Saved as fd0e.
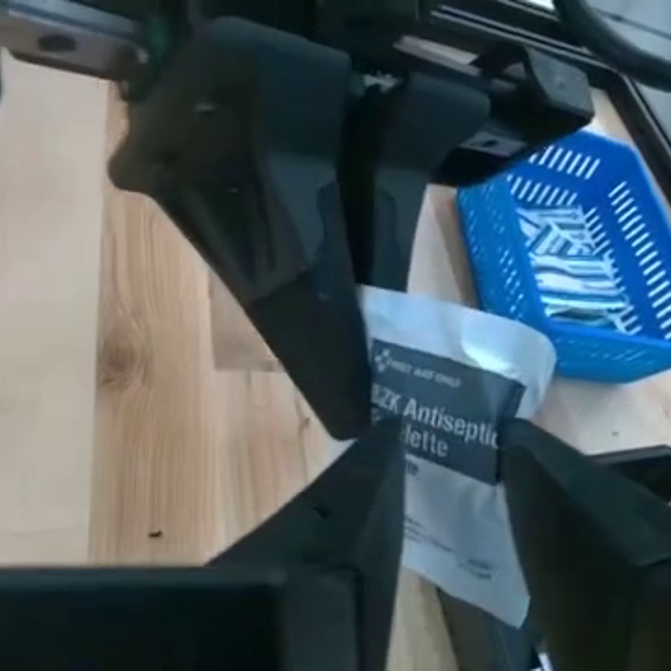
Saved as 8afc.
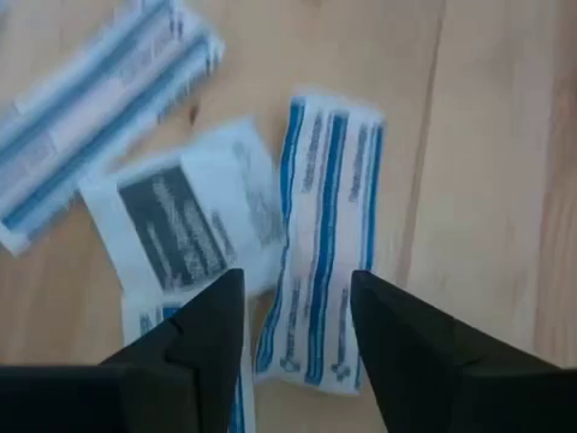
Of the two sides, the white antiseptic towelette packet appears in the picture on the left.
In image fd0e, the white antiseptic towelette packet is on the right.
